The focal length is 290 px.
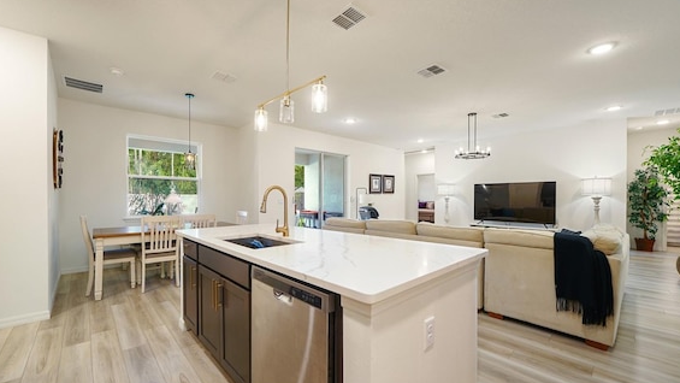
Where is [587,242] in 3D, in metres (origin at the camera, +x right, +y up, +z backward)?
(1.93, -0.40, -2.37)

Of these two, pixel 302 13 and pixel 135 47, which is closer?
pixel 302 13

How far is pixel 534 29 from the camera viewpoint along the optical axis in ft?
8.32

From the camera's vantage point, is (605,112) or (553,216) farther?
(553,216)

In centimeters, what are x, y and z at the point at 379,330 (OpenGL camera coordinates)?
(13, -47, -101)

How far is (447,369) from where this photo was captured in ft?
4.54

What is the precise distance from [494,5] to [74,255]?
19.9 feet

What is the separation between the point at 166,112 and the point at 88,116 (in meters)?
1.08

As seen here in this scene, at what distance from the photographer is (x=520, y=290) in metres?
2.72

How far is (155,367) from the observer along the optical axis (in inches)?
79.6

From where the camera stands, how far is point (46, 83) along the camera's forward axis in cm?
266

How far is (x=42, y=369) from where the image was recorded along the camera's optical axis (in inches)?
77.9

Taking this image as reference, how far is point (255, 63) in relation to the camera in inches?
122

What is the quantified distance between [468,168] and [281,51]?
19.3 ft

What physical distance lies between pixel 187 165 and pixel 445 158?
6041 millimetres

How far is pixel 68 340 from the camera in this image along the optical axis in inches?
92.9

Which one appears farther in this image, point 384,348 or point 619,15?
point 619,15

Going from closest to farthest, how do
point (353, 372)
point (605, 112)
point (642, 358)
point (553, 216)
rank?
point (353, 372) < point (642, 358) < point (605, 112) < point (553, 216)

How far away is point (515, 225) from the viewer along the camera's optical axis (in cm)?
654

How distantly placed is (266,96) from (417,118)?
2.70m

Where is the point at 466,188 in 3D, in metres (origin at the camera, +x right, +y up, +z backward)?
(3.10, 0.08, -7.36)

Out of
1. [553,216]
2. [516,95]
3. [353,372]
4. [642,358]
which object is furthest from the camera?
[553,216]

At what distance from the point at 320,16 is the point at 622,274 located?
10.6 feet
